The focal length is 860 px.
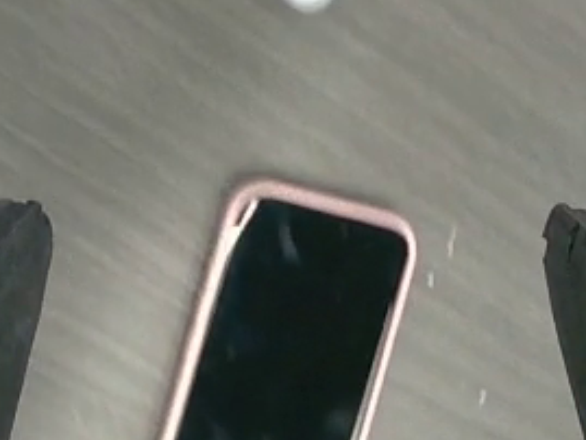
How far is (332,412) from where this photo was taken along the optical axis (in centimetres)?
33.5

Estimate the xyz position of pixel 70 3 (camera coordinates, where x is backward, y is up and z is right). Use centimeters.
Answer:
(-29.8, 7.7, -7.9)

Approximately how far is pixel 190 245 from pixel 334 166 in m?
0.062

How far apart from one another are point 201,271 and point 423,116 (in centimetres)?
10.5

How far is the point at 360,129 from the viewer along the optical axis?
33.0cm

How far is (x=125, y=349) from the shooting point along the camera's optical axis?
32.1 cm

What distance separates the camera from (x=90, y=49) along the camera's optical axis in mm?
302

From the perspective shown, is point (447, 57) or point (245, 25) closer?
point (245, 25)

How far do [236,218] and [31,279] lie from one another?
176 millimetres

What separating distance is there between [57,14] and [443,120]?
0.152 m

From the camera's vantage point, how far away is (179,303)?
324 mm

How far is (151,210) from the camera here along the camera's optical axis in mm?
316

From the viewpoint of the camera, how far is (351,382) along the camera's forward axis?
0.335 m

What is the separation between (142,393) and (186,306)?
1.39 inches

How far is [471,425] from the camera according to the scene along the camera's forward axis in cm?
35.9

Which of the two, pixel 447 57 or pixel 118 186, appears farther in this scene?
pixel 447 57

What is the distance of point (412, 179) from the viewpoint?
0.338m

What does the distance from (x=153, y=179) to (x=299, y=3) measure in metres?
0.084

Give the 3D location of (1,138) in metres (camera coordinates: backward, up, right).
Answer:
(-0.299, 0.029, -0.102)

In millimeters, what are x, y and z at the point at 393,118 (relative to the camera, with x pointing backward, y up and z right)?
(-332, 40, 39)

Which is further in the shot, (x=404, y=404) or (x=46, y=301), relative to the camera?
(x=404, y=404)
